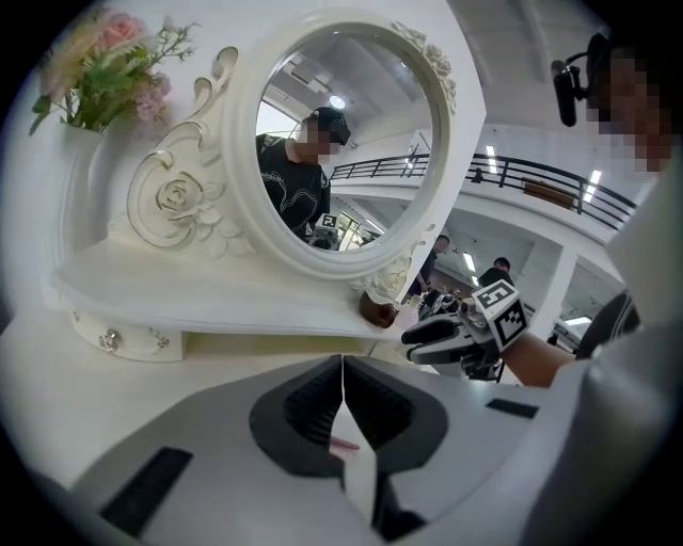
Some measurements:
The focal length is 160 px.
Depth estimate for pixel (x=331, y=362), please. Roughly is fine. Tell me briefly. Pixel (x=331, y=362) lies at roughly 10 centimetres from the camera.
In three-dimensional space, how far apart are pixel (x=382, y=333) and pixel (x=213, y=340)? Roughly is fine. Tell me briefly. The distance separating pixel (x=382, y=333) and pixel (x=213, y=340) is roughly 33 centimetres.
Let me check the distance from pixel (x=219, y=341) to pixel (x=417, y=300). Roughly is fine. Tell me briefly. The distance of pixel (x=219, y=341) from pixel (x=417, y=300) is about 50 centimetres.
